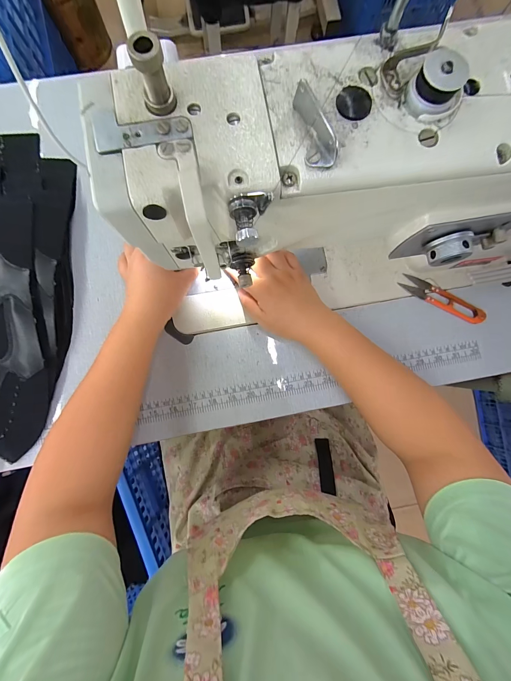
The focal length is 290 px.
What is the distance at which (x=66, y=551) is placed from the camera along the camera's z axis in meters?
0.220

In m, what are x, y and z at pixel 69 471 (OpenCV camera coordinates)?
(-0.169, 0.119, 0.262)

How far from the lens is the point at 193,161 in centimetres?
16.4

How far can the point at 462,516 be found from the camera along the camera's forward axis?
0.251 m

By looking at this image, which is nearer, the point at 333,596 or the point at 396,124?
the point at 396,124

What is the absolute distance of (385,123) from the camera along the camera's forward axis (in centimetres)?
17.0

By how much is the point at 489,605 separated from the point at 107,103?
399 millimetres

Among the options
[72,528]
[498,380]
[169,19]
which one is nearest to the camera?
[72,528]

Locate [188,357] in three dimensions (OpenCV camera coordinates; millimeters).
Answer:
(-88, 23, 379)

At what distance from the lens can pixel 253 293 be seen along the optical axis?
1.176 feet

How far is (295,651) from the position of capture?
0.196 meters

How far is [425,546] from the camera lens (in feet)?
0.896

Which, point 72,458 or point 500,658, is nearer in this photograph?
point 500,658

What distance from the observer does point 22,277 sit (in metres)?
0.348

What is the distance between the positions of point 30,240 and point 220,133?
12.83 inches

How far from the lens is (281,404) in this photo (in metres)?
0.375

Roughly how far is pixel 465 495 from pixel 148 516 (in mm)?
531

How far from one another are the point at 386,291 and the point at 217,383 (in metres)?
0.262

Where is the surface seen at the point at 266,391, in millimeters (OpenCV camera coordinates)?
(14, 67, 377)

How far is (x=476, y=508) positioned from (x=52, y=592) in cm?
33.9

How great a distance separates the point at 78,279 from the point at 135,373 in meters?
0.178

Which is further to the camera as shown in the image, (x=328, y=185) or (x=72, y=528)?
(x=72, y=528)

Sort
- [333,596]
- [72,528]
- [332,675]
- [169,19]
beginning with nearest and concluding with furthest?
[332,675] → [333,596] → [72,528] → [169,19]
